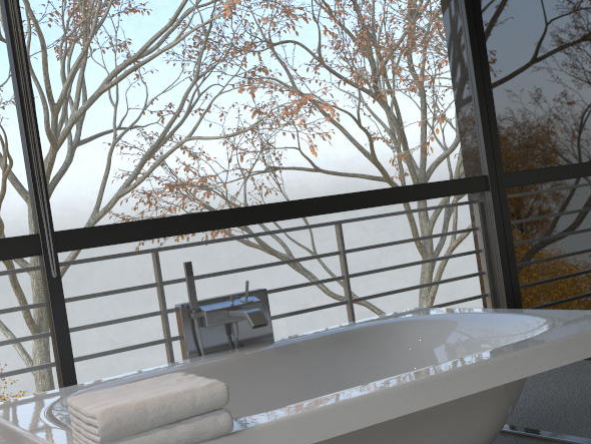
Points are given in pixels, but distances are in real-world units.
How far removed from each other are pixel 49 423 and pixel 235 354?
99 cm

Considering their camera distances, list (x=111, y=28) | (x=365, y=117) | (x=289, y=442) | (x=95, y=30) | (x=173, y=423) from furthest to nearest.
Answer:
(x=95, y=30)
(x=365, y=117)
(x=111, y=28)
(x=289, y=442)
(x=173, y=423)

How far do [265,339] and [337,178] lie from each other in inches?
111

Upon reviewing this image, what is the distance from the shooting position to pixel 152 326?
216 inches

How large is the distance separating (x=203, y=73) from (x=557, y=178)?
13230 millimetres

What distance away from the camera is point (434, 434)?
2.76 metres

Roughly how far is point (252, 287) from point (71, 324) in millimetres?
1190

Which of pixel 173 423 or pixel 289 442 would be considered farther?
pixel 289 442

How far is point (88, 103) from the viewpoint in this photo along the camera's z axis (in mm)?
16588

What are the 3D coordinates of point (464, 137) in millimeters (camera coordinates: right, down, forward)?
(1805, -900, 9443)

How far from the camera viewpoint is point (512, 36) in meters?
4.94

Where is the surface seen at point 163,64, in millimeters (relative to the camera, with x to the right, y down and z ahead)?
(-873, -1044, 5968)

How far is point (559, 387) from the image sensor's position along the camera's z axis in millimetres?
4232

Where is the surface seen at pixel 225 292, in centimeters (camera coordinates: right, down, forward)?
(-45, 45, 574)

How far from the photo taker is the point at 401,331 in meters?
3.71

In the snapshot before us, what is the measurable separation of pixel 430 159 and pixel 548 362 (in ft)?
14.5

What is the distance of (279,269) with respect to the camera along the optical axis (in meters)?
5.99

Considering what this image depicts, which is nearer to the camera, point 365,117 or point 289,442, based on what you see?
point 289,442

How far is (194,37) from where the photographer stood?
19535 mm

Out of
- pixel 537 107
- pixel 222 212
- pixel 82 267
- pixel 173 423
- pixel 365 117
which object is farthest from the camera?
pixel 365 117

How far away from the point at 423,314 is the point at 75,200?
253 centimetres

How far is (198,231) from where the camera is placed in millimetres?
4209

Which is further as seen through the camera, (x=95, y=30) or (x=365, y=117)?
(x=95, y=30)
